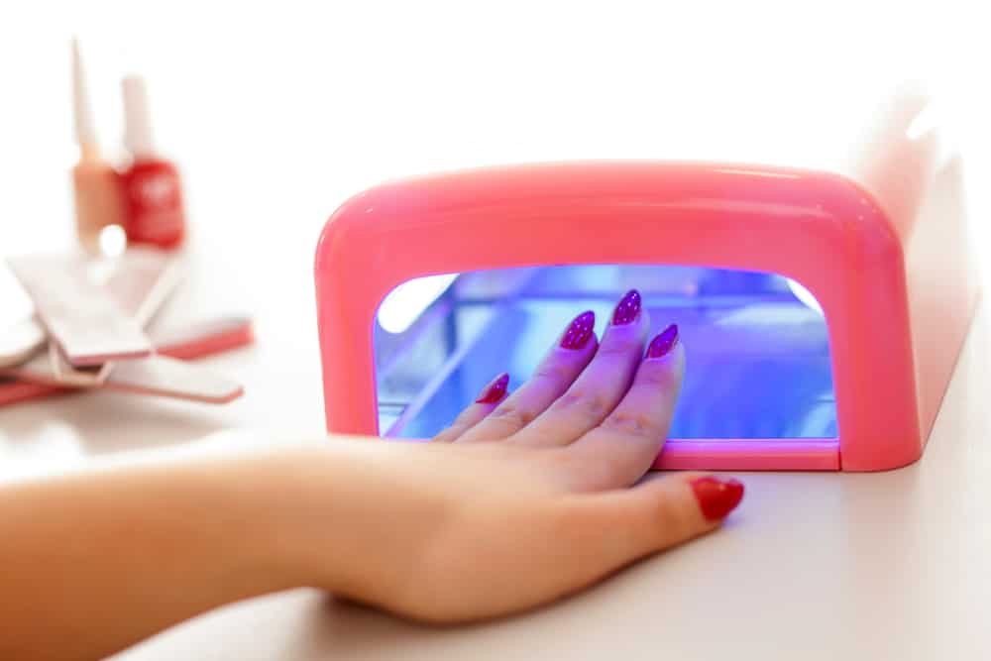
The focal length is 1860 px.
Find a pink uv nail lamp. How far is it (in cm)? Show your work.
Position in the image: (703, 259)
Edges: (316, 293), (975, 293)
Span in the image = 975 − 316 = 659 px
Physical span ≈ 21.2 cm
Depth = focal length × physical span ÷ span in the image = 1860 × 21.2 ÷ 659 = 59.8 cm
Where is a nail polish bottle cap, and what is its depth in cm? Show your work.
Position in the image: (81, 104)
Edges: (73, 38), (87, 152)
Span in the image = √((87 − 73)² + (152 − 38)²) = 115 px
Physical span ≈ 5.3 cm
Depth = focal length × physical span ÷ span in the image = 1860 × 5.3 ÷ 115 = 85.7 cm
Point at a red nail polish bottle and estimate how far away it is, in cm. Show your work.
Position in the image: (149, 179)
Edges: (129, 76), (161, 247)
Span in the image = √((161 − 129)² + (247 − 76)²) = 174 px
Physical span ≈ 8.2 cm
Depth = focal length × physical span ÷ span in the image = 1860 × 8.2 ÷ 174 = 87.7 cm
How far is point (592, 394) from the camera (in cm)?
59.1
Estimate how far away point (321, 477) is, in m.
0.510
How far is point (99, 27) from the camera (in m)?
1.016
